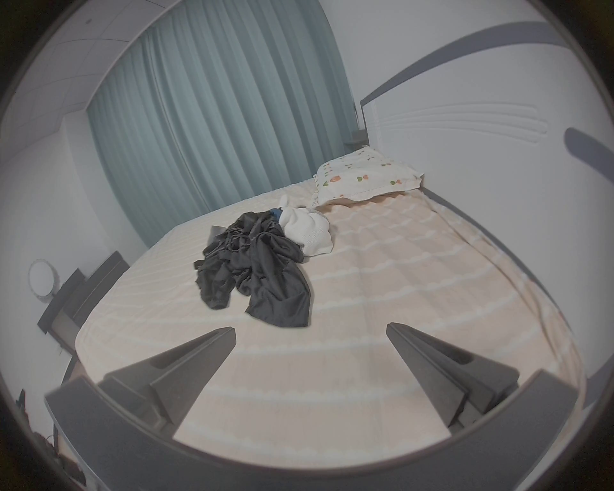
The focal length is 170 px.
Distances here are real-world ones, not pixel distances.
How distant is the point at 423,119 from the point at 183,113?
1.95m

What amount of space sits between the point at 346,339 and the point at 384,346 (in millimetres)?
61

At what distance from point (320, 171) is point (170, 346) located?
1.09 metres

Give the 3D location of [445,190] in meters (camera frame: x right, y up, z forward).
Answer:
(0.417, 0.164, 0.389)

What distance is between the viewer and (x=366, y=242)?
0.42m

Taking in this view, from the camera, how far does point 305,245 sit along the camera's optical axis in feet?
1.37

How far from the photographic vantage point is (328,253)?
17.08 inches

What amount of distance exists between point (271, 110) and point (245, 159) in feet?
1.67

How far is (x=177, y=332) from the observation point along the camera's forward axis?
1.100ft

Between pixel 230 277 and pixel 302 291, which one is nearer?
pixel 302 291

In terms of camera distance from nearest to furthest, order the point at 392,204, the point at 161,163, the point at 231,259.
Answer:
the point at 231,259 < the point at 392,204 < the point at 161,163

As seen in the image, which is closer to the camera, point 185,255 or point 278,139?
point 185,255

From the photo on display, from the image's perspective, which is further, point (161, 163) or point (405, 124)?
point (161, 163)

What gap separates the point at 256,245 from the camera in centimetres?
42.0

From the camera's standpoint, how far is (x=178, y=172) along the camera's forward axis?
145.1 cm

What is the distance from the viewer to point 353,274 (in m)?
0.35

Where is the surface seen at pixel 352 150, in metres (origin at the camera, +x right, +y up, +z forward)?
(0.389, 0.811, 1.259)

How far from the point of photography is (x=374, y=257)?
36.7cm

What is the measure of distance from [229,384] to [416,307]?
1.136 feet

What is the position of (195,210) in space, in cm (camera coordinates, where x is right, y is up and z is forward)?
(-131.3, 42.1, 171.7)

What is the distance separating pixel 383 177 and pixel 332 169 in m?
0.37

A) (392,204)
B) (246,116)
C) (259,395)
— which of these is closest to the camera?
(259,395)

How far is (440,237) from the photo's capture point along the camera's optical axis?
0.34 meters
